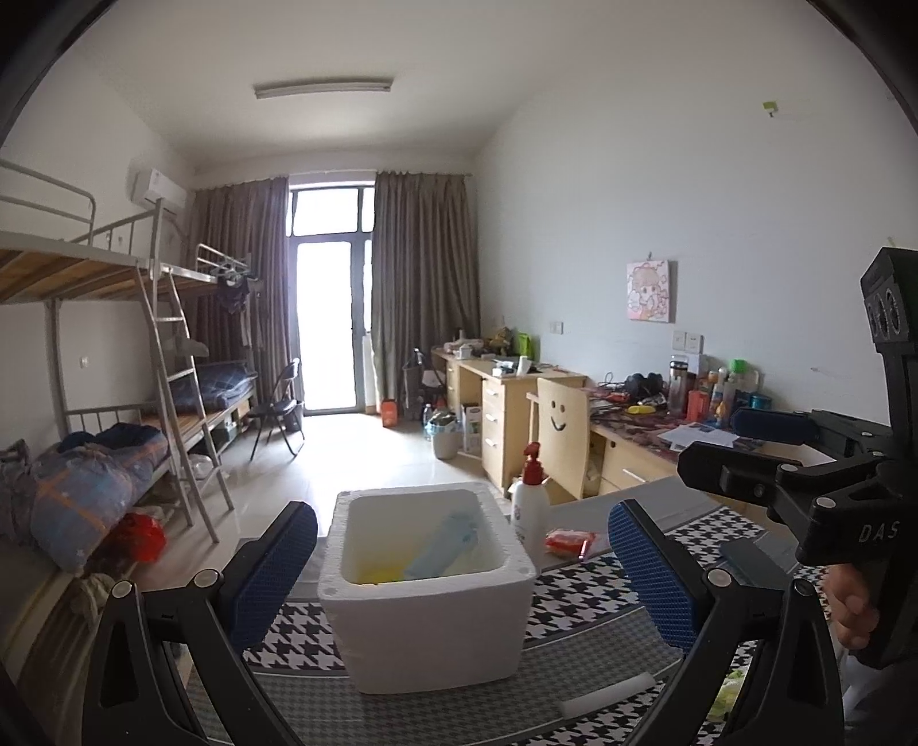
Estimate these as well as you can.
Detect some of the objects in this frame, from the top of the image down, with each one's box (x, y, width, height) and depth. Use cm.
wooden desk: [433, 349, 153, 141]; 196.9 cm
black folding chair: [248, 358, 57, 103]; 281.9 cm
wooden chair: [537, 378, 53, 121]; 131.1 cm
wooden desk: [527, 393, 305, 142]; 102.0 cm
white foam box: [461, 405, 22, 50]; 269.3 cm
white trash bin: [431, 430, 31, 30]; 270.3 cm
white foam box: [318, 483, 218, 211]; 24.6 cm
light blue plastic object: [403, 513, 75, 67]; 38.3 cm
red plastic packet: [545, 529, 52, 32]; 49.1 cm

